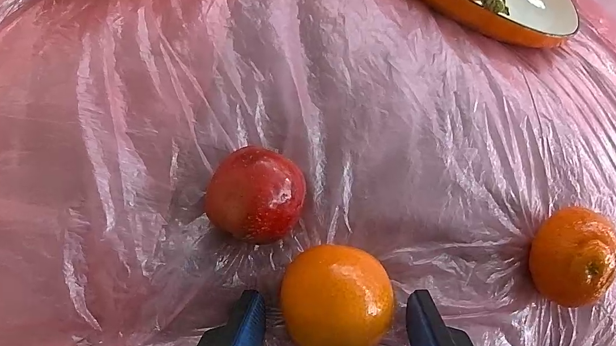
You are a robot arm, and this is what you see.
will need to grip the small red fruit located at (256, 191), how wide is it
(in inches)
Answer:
1.2 in
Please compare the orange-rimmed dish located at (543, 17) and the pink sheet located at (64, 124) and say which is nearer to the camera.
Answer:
the pink sheet
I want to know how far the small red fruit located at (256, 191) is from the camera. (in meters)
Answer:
0.106 m
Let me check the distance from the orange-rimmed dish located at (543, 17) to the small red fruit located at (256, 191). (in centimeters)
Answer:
24.6 cm
